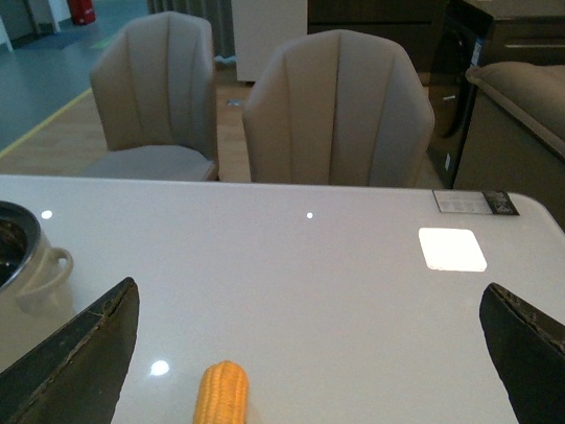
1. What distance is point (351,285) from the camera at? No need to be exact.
I'd say 59 centimetres.
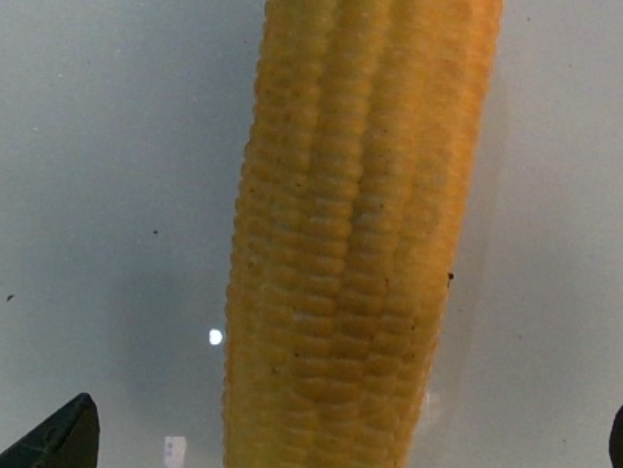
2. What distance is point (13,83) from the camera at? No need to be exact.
I'd say 17 centimetres.
